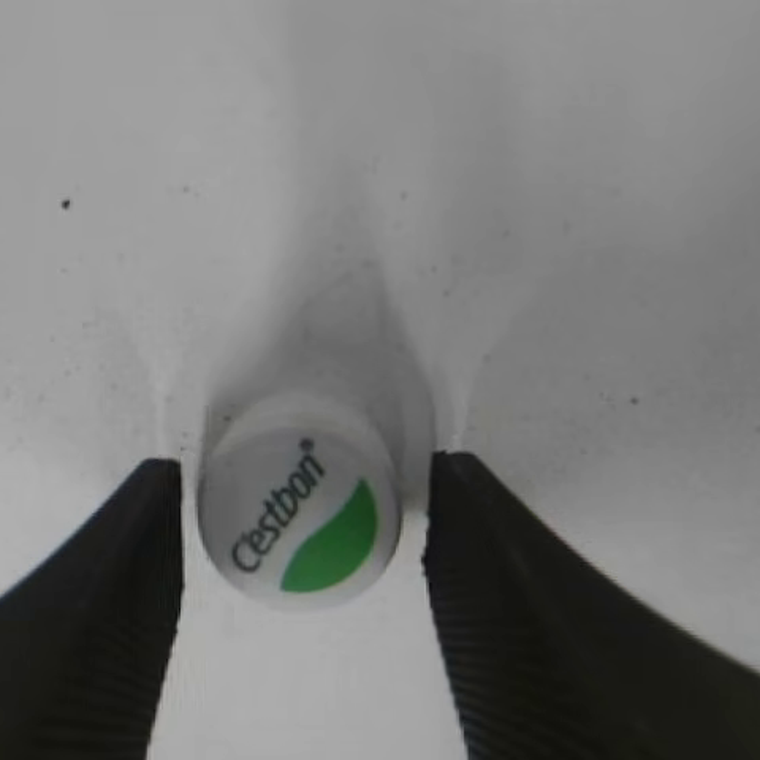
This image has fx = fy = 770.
[INFO] the cap width (centimetres): 2.9
